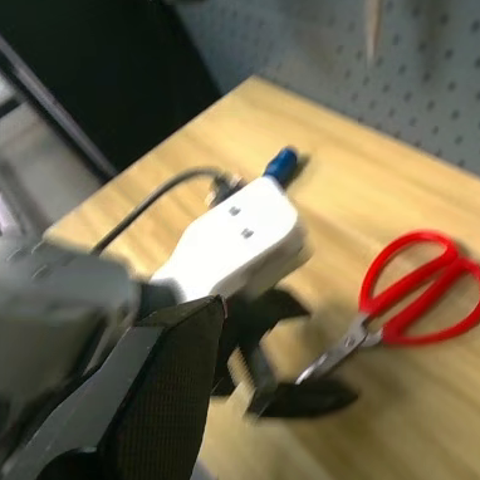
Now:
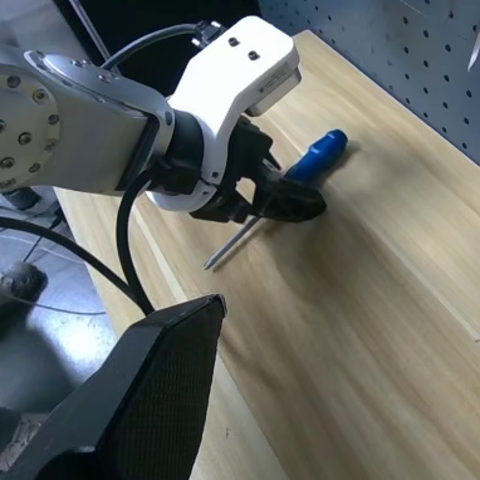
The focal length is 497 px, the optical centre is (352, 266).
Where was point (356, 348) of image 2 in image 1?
[333, 318]
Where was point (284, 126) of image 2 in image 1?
[245, 157]
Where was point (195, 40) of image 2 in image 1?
moved
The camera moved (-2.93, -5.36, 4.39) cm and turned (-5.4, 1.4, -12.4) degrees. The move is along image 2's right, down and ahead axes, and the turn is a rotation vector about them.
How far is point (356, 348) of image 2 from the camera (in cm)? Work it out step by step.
Same point in image 1: (333, 318)
Lens distortion: small
With the camera's turn undone = (333, 318) rotated by (5.4, -1.4, 12.4) degrees = (315, 265)
Parallax in y = 265 - 348 = -83 px
Pixels from centre = 265 - 266 = -1 px
Depth = (focal length * move down - pixels from centre * move ahead) / parallax = (497 * (-5.36) - (-1) * 4.39) / (-83) = (-2663.92 - (-4.39)) / (-83) = -2659.53 / (-83) = 32.0 cm
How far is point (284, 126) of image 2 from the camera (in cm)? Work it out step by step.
Same point in image 1: (245, 157)
Lens distortion: small
With the camera's turn undone = (245, 157) rotated by (5.4, -1.4, 12.4) degrees = (261, 84)
Parallax in y = 84 - 126 = -42 px
Pixels from centre = 84 - 266 = -182 px
Depth = (focal length * move down - pixels from centre * move ahead) / parallax = (497 * (-5.36) - (-182) * 4.39) / (-42) = (-2663.92 - (-798.98)) / (-42) = -1864.94 / (-42) = 44.4 cm
